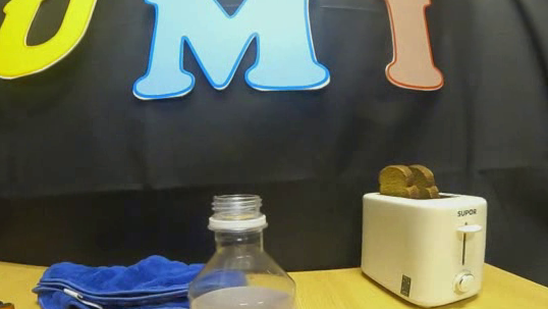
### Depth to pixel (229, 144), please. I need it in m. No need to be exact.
roughly 0.56 m

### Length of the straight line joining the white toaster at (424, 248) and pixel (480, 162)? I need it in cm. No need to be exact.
roughly 35 cm

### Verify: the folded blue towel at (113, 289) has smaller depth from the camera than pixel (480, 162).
yes

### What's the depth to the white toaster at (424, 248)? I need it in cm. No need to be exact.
roughly 35 cm

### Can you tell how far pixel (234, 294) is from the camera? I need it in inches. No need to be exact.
roughly 5 in

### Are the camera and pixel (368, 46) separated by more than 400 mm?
yes

